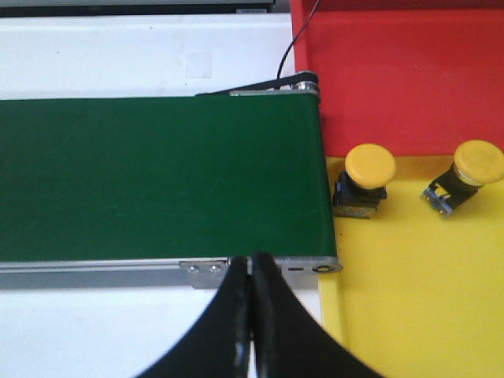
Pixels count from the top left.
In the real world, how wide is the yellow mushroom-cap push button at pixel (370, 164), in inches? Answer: 1.5 inches
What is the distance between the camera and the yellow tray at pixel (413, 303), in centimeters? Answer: 31.6 centimeters
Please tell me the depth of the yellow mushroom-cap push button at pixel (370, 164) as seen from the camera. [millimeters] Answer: 293 millimeters
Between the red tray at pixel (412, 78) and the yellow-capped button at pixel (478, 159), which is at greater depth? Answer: The red tray
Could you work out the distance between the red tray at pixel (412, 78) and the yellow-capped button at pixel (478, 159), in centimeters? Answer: 17.2 centimeters
